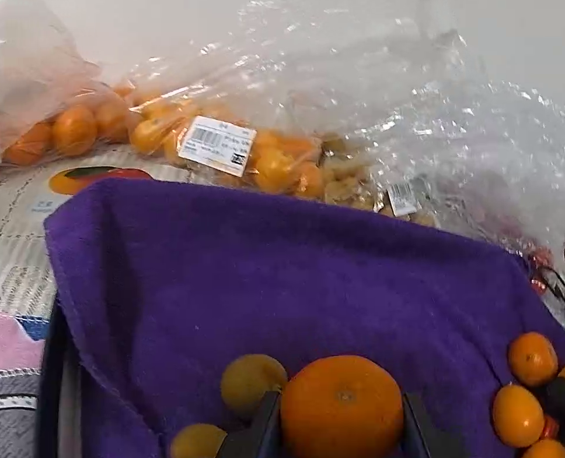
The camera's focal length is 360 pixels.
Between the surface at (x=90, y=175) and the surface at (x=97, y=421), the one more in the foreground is the surface at (x=97, y=421).
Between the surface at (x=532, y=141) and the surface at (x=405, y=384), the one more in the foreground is the surface at (x=405, y=384).
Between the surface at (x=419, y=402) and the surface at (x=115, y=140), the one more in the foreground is the surface at (x=419, y=402).
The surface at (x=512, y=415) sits 148 millimeters from the camera.
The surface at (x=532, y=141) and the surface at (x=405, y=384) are 230 millimeters apart.
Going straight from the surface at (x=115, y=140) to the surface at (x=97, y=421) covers 239 millimeters.
